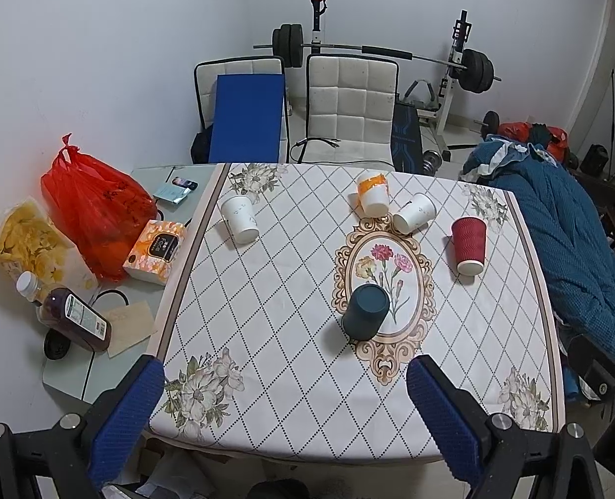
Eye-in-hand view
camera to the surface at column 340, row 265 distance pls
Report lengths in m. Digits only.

0.623

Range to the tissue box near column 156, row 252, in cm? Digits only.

57.6

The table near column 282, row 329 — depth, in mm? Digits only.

541

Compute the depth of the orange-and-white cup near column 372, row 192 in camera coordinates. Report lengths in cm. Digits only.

66.1

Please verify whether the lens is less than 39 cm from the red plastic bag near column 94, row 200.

Nope

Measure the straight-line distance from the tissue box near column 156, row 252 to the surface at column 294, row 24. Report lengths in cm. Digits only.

182.1

